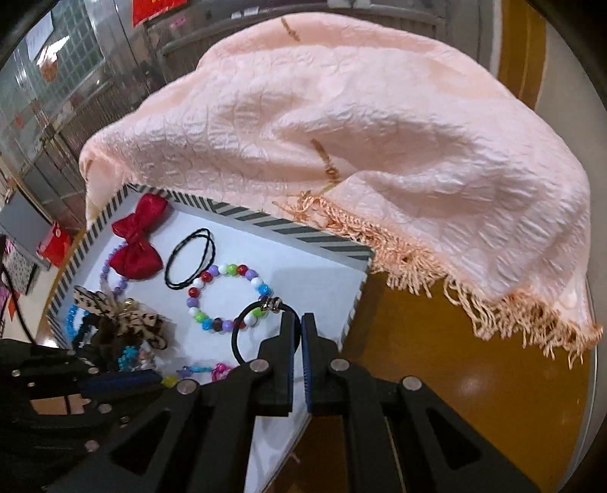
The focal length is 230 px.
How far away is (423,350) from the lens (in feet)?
0.482

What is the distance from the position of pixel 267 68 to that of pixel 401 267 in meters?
0.283

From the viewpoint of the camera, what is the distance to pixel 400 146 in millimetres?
145

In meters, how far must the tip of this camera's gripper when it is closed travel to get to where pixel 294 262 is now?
0.072

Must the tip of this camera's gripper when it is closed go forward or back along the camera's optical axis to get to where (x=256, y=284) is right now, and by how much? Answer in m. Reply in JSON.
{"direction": "forward", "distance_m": 0.055}

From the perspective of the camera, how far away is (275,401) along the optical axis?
2.63 inches

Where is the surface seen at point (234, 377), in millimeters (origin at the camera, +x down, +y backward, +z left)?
(41, -71, 20)

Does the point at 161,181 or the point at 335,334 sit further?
the point at 161,181

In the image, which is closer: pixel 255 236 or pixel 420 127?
pixel 420 127

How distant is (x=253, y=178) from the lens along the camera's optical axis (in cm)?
23.3

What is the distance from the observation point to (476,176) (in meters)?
0.109

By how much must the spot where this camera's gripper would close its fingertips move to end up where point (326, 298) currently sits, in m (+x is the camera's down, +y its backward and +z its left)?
(-0.006, -0.045, -0.024)

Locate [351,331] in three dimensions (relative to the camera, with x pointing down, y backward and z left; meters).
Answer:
(0.054, -0.165, -0.044)

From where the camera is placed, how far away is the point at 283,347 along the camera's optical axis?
3.68 inches

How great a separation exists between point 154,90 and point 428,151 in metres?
0.673

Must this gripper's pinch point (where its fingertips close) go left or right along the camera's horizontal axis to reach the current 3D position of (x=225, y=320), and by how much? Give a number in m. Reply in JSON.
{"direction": "left", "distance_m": 0.056}

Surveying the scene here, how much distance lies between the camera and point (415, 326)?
6.22 inches

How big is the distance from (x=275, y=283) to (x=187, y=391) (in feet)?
0.422

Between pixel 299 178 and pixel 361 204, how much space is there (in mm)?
68

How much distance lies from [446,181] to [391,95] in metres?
0.075

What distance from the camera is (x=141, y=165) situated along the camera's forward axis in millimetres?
246

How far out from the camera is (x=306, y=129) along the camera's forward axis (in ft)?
0.618

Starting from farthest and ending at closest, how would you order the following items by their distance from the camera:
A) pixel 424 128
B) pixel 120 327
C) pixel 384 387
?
1. pixel 120 327
2. pixel 424 128
3. pixel 384 387

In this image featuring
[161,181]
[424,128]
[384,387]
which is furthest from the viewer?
[161,181]

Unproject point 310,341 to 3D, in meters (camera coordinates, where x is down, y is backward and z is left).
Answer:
(0.035, -0.096, -0.008)

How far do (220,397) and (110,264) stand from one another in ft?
0.731

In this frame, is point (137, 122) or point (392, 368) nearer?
point (392, 368)
